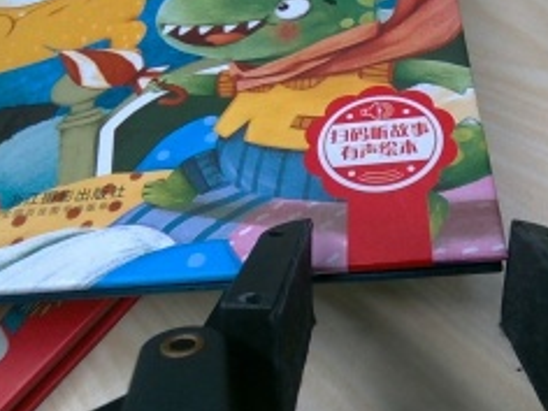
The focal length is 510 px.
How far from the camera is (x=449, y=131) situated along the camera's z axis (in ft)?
0.368

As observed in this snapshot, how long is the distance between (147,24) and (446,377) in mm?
146

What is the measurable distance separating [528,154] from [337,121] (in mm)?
70

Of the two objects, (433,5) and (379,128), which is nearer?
(379,128)

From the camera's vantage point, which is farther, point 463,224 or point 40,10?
point 40,10

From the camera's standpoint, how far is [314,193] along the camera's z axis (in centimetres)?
11.0

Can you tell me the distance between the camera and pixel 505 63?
0.176 metres

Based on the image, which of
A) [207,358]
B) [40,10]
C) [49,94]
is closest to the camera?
[207,358]

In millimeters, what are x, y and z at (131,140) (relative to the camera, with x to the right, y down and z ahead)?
(-37, -17, 142)

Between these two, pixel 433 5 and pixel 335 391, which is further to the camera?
pixel 433 5

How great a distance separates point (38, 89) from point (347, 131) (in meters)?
0.105

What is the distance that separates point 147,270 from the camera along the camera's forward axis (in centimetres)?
10.8

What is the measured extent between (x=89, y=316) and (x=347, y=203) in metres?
0.089

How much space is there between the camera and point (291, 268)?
3.05 inches

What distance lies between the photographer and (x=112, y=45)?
0.178 meters

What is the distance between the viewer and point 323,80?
0.141 m

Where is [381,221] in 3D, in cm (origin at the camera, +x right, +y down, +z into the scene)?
(2.2, 0.3, 10.0)

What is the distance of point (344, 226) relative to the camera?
10.1cm

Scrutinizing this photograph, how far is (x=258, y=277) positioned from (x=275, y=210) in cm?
3.7

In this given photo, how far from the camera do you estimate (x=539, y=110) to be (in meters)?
0.160

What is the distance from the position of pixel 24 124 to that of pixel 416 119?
11.4 centimetres

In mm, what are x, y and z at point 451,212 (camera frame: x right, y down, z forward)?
(35, 1, 97)

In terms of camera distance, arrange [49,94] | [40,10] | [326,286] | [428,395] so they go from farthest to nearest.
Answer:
[40,10], [49,94], [326,286], [428,395]
